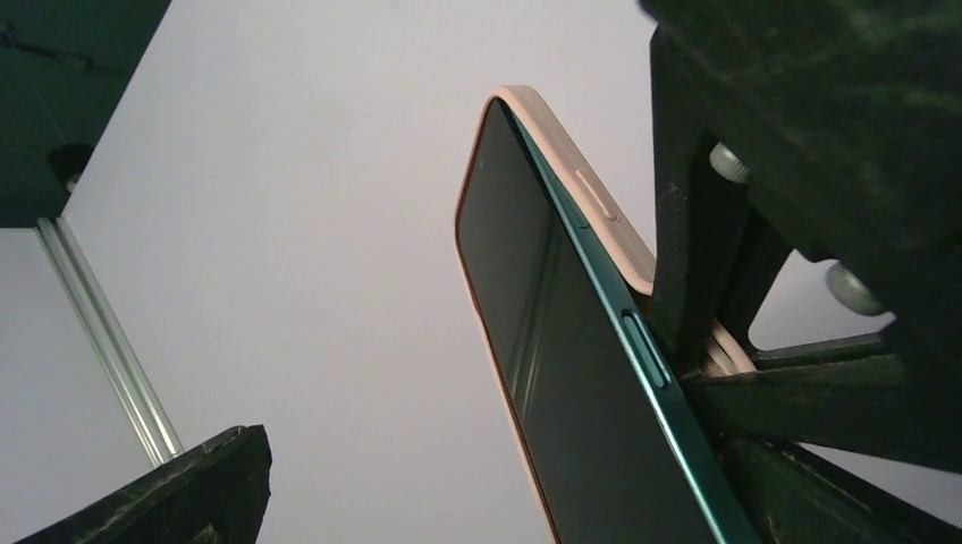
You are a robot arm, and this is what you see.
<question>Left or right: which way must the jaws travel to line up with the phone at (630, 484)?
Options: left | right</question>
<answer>right</answer>
